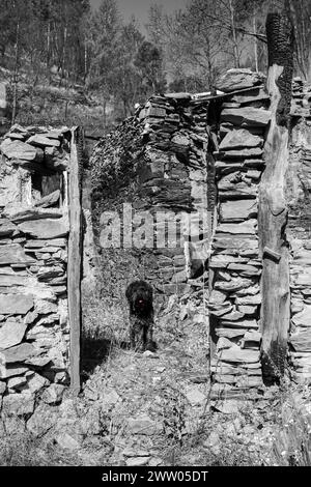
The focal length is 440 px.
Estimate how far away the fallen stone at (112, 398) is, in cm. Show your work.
Opposite edges: (102, 407), (117, 393)
True span ≈ 21.6 cm
Span in the image = √((117 − 102)² + (407 − 393)²) = 21 px
Depth = focal length × true span / span in the image = 440 × 21.6 / 21 = 452.6 cm
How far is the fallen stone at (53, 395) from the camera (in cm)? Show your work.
Opposite edges: (40, 396), (63, 396)
True span ≈ 22.7 cm
Span in the image = 63 − 40 = 23 px
Depth = focal length × true span / span in the image = 440 × 22.7 / 23 = 434.3 cm
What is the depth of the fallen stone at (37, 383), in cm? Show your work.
Opposite edges: (29, 391), (47, 379)
True span ≈ 21.4 cm
Span in the image = √((47 − 29)² + (391 − 379)²) = 22 px
Depth = focal length × true span / span in the image = 440 × 21.4 / 22 = 428.0 cm
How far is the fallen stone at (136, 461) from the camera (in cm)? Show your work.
Opposite edges: (125, 461), (149, 460)
True span ≈ 19.3 cm
Span in the image = √((149 − 125)² + (461 − 460)²) = 24 px
Depth = focal length × true span / span in the image = 440 × 19.3 / 24 = 353.8 cm
